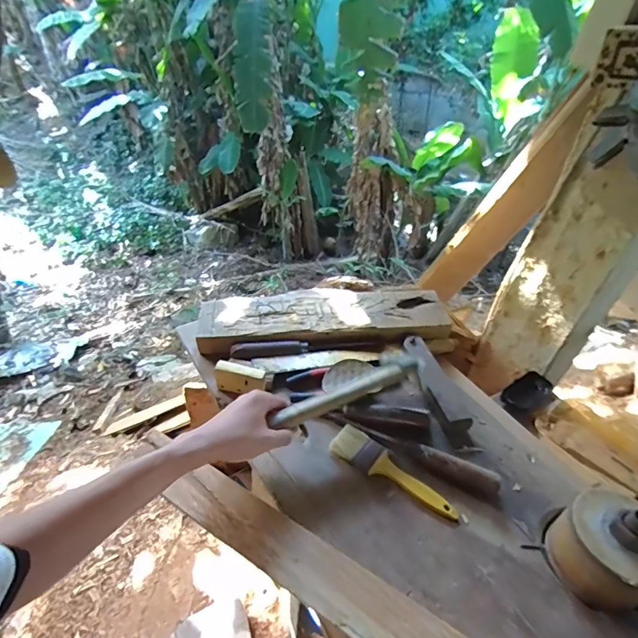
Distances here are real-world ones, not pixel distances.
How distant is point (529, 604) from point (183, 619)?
0.932 meters

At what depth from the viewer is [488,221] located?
0.890 m

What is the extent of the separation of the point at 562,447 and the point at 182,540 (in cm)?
104.7

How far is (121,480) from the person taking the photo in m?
0.426

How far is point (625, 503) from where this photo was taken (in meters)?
0.450

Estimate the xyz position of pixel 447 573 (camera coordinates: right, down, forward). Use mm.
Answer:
(145, 286, 458)

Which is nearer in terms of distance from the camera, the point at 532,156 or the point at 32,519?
the point at 32,519

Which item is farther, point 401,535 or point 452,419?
point 452,419

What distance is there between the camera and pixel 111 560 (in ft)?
3.776

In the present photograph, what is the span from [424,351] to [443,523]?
0.284m

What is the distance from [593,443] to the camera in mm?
669

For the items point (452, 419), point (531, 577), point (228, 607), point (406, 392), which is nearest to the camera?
point (531, 577)

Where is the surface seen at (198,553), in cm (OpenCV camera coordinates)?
(-34.2, 66.7, 115.8)

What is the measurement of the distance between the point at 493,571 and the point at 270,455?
0.971 feet

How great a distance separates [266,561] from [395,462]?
0.205 metres

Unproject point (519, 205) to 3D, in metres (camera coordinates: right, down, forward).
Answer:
(0.418, -0.236, 0.850)

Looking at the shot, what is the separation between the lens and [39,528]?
398mm

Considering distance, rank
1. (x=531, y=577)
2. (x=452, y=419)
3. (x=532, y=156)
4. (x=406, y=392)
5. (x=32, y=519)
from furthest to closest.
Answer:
(x=532, y=156), (x=406, y=392), (x=452, y=419), (x=531, y=577), (x=32, y=519)

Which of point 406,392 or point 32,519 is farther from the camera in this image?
point 406,392

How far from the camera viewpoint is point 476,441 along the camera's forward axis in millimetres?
594

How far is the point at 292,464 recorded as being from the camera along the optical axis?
54.8cm

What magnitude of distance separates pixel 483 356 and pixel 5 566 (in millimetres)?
884

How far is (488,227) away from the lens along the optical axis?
0.914 m
